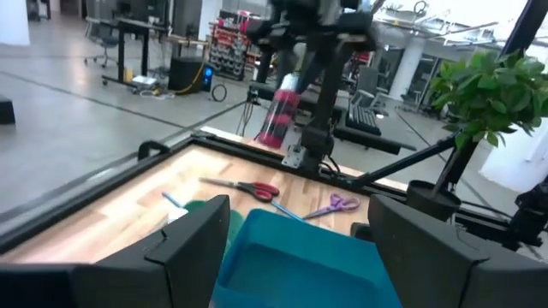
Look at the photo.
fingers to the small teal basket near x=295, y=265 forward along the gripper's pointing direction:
28.8 centimetres
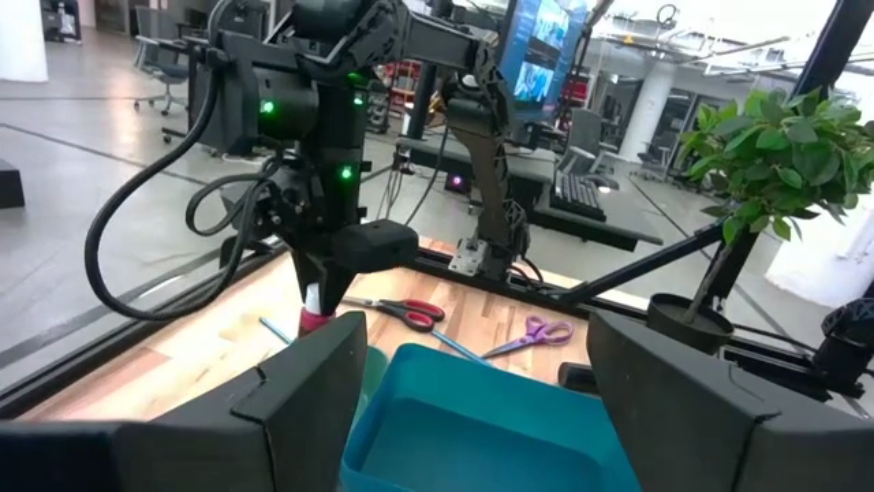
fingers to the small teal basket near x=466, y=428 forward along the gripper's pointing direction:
29.2 centimetres
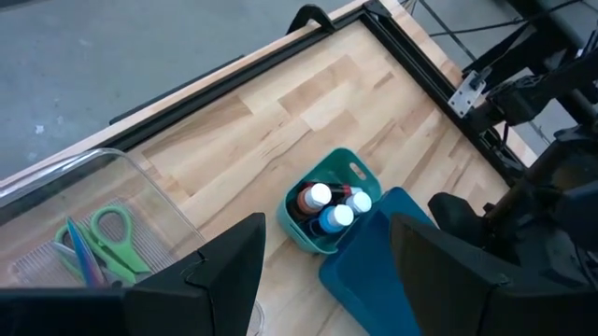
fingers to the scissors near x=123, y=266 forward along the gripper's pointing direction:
18.2 centimetres
